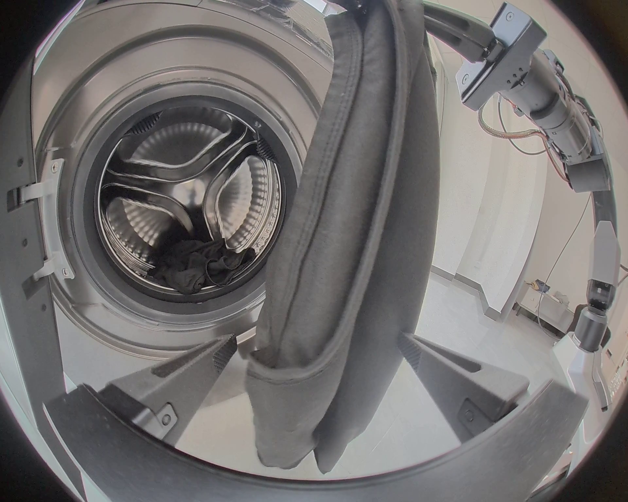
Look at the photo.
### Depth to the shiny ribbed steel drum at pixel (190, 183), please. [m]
0.347 meters

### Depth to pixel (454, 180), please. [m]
1.626 meters

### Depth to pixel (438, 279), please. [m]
1.748 meters

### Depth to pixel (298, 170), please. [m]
0.236 meters

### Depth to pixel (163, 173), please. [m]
0.299 meters

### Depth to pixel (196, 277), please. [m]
0.256 meters

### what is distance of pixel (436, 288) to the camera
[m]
1.443 meters

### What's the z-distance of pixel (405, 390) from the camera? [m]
0.437 meters

